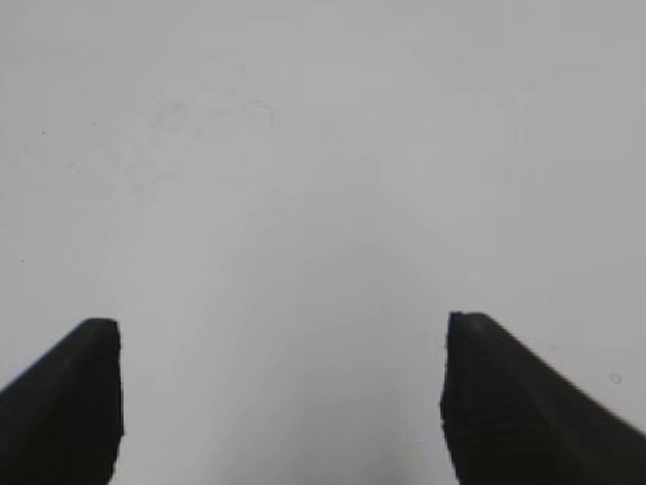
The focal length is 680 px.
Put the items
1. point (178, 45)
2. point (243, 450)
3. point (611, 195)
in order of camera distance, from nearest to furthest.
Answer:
point (243, 450) → point (611, 195) → point (178, 45)

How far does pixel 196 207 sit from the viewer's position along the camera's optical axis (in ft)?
1.401

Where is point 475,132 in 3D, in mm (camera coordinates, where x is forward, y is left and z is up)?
(482, -107, 77)

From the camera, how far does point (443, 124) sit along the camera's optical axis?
48.5cm

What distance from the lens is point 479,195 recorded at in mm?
450

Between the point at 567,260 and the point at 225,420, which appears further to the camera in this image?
the point at 567,260

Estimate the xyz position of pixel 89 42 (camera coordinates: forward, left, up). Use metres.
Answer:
(0.508, 0.177, 0.152)

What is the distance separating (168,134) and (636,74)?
0.355 metres

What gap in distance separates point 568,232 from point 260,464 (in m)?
0.239

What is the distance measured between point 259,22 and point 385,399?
1.049ft

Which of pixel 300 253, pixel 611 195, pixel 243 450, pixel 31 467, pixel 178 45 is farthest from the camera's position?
pixel 178 45

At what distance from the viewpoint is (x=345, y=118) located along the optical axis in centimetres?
48.1

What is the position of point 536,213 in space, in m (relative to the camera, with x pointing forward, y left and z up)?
(0.445, -0.137, 0.019)

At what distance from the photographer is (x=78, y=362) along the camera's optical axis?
9.8 centimetres

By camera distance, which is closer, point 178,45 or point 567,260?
point 567,260

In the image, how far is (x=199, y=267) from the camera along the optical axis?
0.402 metres

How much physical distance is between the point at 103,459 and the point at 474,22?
516 millimetres

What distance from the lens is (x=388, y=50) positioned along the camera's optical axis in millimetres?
526

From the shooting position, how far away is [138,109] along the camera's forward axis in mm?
472

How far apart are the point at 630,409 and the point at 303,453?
175 millimetres

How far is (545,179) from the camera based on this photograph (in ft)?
1.515

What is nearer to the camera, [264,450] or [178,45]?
[264,450]

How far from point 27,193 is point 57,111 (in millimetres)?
73
